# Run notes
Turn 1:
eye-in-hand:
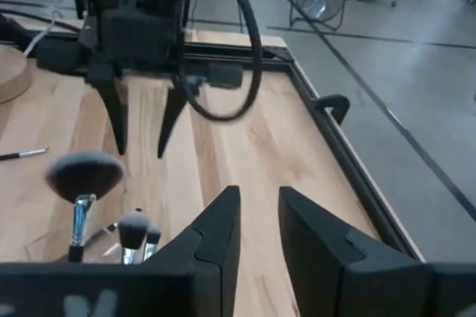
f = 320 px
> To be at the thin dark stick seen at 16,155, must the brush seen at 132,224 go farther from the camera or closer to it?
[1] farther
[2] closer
[1]
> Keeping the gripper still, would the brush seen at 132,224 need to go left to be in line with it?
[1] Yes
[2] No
[2]
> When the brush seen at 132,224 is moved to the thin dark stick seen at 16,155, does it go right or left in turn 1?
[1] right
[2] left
[2]
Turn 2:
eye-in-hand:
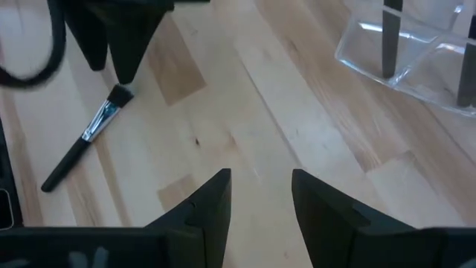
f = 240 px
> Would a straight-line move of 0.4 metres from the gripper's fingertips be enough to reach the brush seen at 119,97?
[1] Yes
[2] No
[1]
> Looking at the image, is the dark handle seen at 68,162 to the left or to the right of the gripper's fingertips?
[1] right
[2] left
[2]
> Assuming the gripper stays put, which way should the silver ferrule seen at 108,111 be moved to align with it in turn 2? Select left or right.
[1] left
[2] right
[2]
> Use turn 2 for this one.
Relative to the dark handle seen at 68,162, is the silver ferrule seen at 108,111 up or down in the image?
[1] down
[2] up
[2]
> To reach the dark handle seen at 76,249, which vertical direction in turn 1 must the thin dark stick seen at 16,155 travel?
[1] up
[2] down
[2]
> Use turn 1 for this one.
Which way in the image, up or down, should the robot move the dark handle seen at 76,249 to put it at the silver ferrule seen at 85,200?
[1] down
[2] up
[2]
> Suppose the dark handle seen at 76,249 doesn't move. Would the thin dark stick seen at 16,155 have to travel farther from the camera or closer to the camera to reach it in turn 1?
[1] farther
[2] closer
[2]
